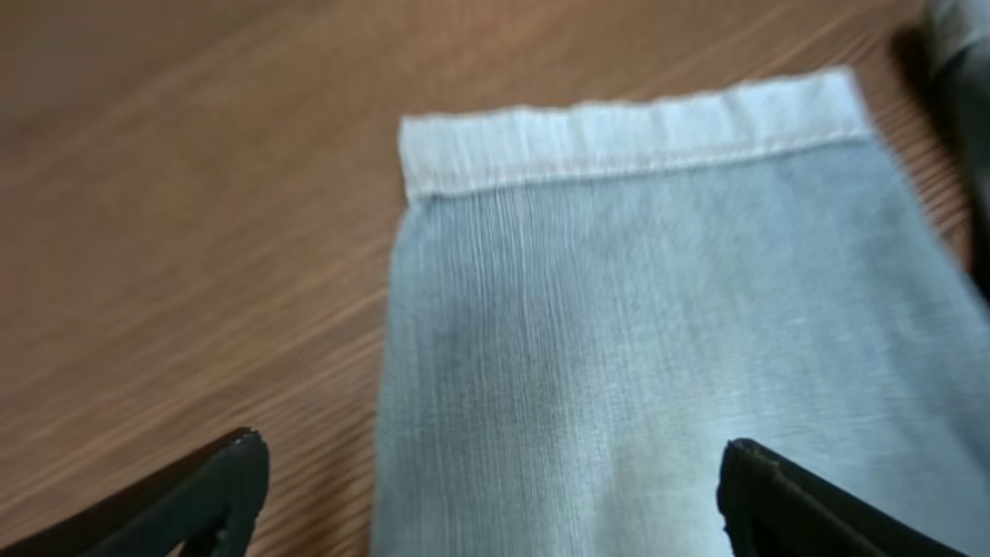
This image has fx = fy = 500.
Prompt: Check whether the end effector's approach axis comes within 4cm of the denim at (678,287).
[a] Yes
[b] No
Response: b

Prompt: how far in front of the tool tip is the denim at (678,287), along the approach
[a] 5cm
[b] 11cm
Response: b

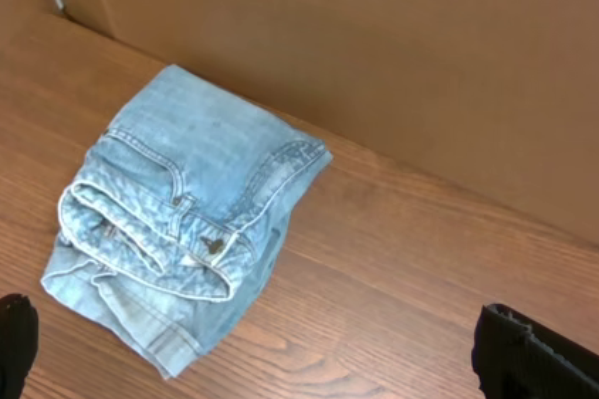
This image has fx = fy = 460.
Prompt: how far in front of the tool tip is the denim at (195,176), along the approach
[a] 4cm
[b] 16cm
[c] 8cm
[d] 35cm
Response: d

